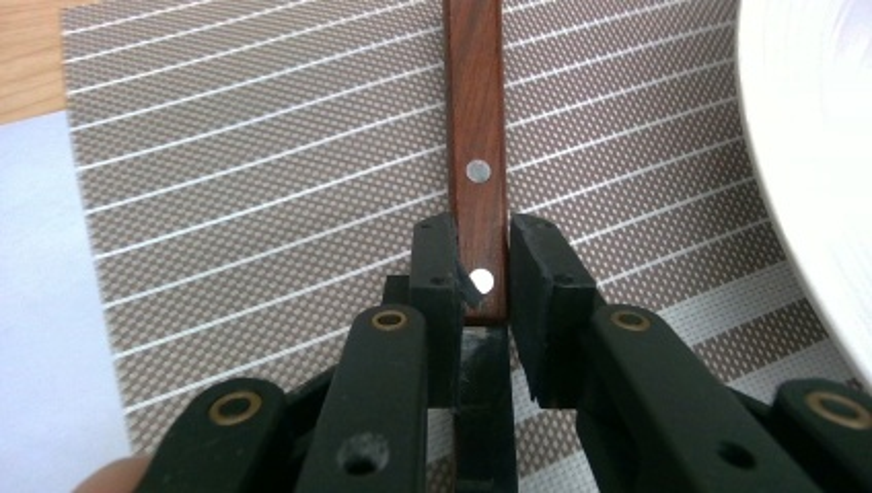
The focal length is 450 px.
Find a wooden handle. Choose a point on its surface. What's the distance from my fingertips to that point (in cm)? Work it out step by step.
Where the fingertips would meet: pixel (475, 254), depth ≈ 11.2 cm
Wooden handle: pixel (480, 200), depth ≈ 10.1 cm
Ahead = object depth - fingertip depth = 10.1 - 11.2 = -1.1 cm
Right of the fingertips ≈ 0.0 cm
Down from the fingertips ≈ -1.2 cm
Straight-line distance = √(ahead² + right² + down²) = √((-1.1)² + 0.0² + (-1.2)²) = 1.6 cm
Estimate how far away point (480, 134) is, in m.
0.104
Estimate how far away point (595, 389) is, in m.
0.072
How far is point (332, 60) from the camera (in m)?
0.133
